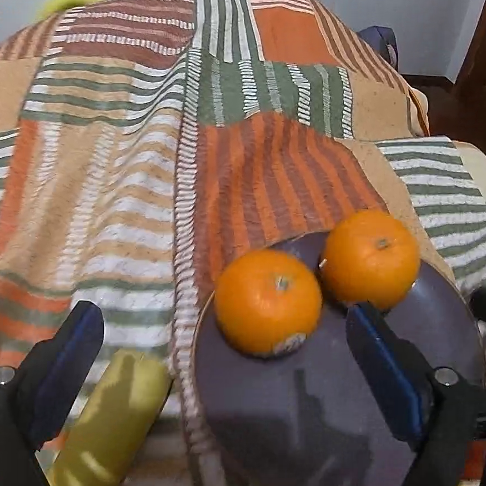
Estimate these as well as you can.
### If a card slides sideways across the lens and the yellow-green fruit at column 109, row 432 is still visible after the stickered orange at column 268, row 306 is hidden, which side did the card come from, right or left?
right

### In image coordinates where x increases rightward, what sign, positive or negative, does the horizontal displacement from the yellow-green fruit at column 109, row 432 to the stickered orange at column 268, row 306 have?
positive

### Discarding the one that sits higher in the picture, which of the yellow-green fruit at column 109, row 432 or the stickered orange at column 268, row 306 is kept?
the yellow-green fruit

